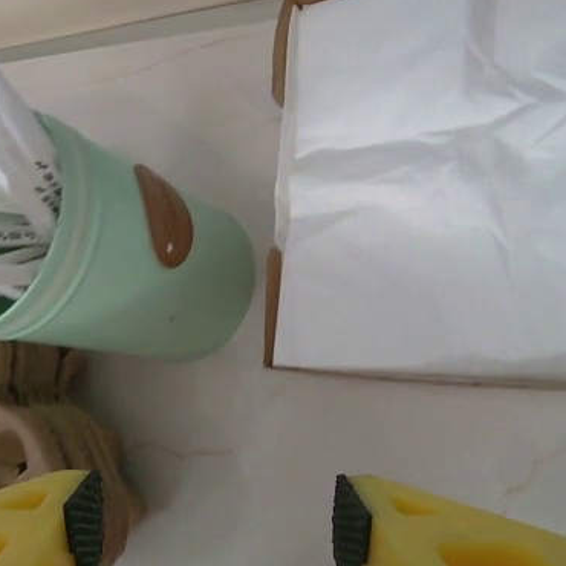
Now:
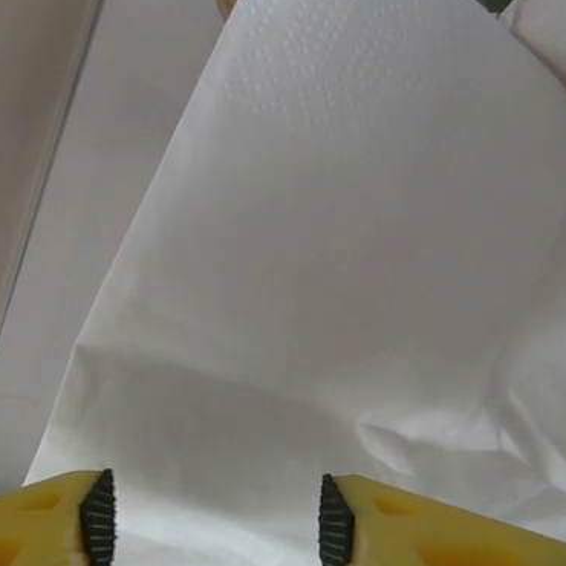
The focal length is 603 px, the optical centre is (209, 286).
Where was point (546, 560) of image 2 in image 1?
on the gripper
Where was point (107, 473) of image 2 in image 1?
on the gripper
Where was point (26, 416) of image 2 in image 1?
out of view
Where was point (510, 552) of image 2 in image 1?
on the gripper
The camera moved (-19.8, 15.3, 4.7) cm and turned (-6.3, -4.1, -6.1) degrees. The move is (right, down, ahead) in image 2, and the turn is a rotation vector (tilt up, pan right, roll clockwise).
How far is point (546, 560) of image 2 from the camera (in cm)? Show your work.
Match in image 1: it moves with the camera, so can't triangulate
Depth by eye ≈ 6.5 cm
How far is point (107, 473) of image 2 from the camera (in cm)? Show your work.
Match in image 1: it moves with the camera, so can't triangulate
Depth by eye ≈ 8.9 cm
